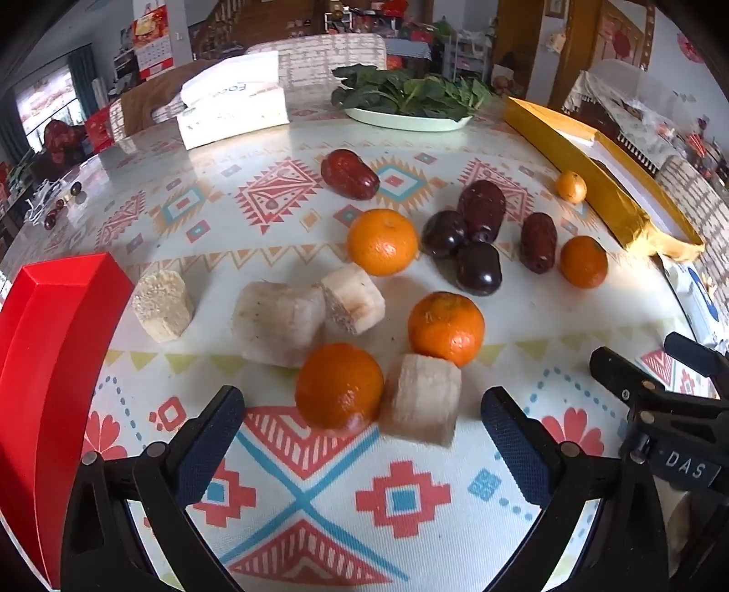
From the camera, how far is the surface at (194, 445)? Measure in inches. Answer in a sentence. The range from the camera to the surface at (194, 445) is 2.6 inches.
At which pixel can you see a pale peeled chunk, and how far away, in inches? (421, 399), 3.5 inches
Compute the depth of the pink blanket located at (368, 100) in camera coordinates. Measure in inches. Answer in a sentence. This photo doesn't show any pink blanket.
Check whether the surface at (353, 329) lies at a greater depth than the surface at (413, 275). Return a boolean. false
